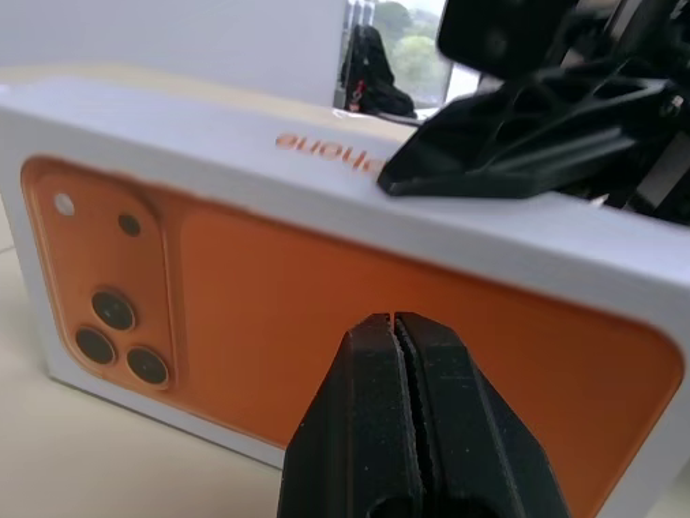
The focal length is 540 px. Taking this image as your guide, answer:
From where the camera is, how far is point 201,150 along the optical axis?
0.121 m

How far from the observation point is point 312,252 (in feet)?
0.394

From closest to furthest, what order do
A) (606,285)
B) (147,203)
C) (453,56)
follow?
(606,285)
(147,203)
(453,56)

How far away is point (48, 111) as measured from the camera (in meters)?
0.130

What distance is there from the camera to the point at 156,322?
0.487 ft

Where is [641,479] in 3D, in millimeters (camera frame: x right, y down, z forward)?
(66, 49, 117)

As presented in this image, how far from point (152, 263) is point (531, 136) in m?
0.096

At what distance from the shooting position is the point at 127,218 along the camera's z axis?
0.134m

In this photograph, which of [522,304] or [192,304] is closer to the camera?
[522,304]

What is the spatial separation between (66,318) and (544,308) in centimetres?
13.7

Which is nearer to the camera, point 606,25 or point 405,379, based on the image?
point 405,379

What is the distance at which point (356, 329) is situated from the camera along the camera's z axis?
0.288 ft

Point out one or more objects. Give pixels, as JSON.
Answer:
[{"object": "orange phone", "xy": [317, 308]}]

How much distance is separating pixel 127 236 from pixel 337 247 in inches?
2.27

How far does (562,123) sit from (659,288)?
4.0cm

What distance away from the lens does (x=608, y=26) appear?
0.485 ft

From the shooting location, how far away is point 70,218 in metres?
0.141

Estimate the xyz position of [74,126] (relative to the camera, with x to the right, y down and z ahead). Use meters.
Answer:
(-0.064, -0.031, 0.127)
